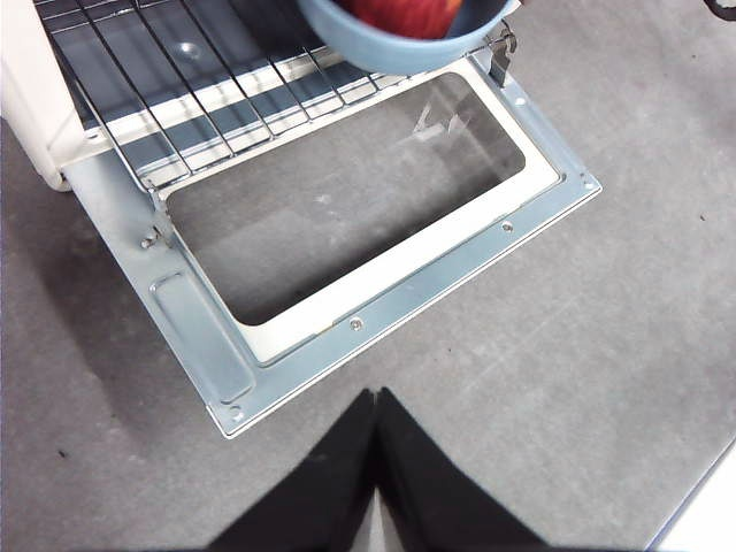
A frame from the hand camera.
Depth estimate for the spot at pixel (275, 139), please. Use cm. about 29.1 centimeters
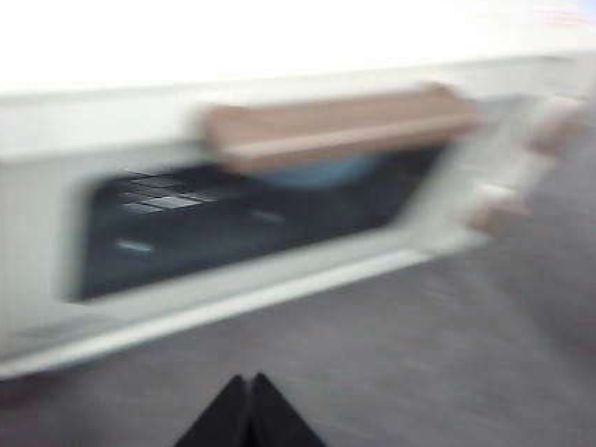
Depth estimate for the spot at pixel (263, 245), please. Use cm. about 35.2 centimeters
